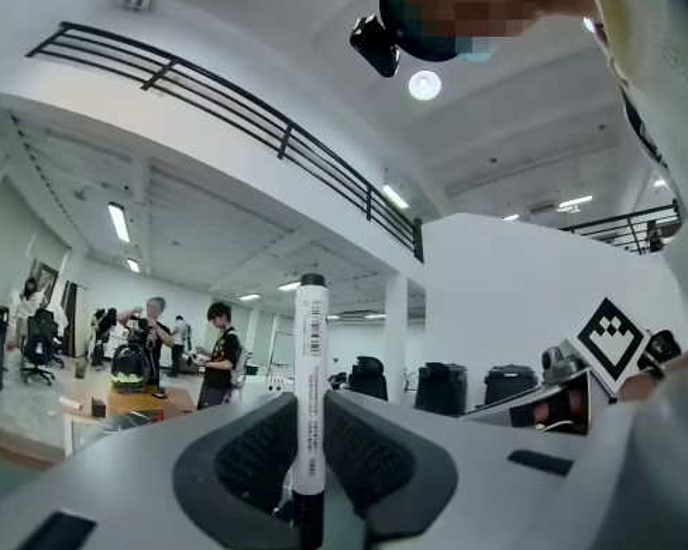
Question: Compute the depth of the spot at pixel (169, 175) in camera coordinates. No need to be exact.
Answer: About 70in

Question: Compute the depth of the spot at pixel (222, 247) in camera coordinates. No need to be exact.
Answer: About 136in

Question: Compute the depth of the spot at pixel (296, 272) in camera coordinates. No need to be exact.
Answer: About 173in

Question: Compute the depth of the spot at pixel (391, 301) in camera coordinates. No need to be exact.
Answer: About 133in

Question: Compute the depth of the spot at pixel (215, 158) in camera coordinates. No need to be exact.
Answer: About 60in

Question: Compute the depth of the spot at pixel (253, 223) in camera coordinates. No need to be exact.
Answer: About 108in

